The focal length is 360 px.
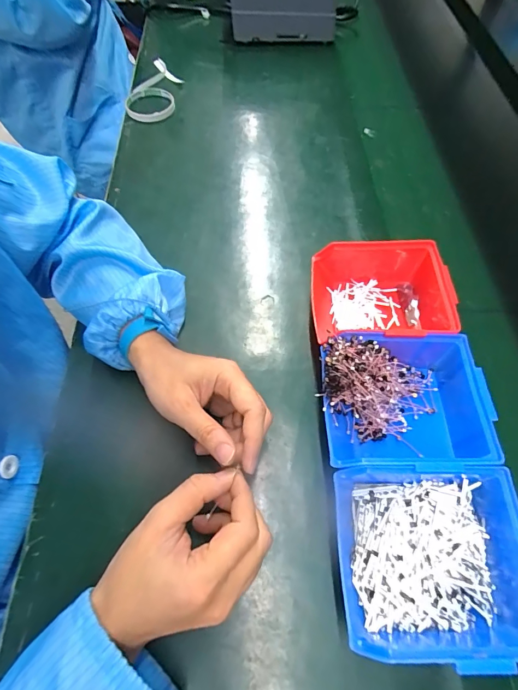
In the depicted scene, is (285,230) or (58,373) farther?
(285,230)

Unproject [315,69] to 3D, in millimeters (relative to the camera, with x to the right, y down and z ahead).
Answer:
(109, -536, 708)

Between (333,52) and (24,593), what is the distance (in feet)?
3.190

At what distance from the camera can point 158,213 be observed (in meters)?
0.517

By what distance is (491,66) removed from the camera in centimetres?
76.4

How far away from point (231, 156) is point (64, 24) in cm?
53.7

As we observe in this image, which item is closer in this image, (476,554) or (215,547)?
(215,547)

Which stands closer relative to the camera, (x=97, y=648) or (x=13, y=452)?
(x=97, y=648)

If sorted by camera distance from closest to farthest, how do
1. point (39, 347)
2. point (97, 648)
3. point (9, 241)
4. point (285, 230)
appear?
point (97, 648) → point (9, 241) → point (39, 347) → point (285, 230)

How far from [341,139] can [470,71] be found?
0.499 meters

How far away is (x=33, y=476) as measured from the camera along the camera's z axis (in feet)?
1.184

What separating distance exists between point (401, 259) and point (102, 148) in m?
0.783

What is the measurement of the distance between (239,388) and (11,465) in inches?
9.07

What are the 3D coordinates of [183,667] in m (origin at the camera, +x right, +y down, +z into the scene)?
(-0.058, 0.248, 0.280)

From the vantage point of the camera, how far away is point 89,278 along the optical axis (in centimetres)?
37.8

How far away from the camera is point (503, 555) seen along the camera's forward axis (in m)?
0.298

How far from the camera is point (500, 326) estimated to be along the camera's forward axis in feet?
1.460

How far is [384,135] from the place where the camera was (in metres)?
0.609

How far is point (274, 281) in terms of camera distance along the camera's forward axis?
455mm

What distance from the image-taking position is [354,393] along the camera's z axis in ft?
1.092

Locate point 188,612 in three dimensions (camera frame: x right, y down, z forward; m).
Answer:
(-0.043, 0.162, 0.221)

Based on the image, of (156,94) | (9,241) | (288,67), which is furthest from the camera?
(288,67)

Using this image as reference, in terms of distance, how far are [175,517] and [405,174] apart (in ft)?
1.853
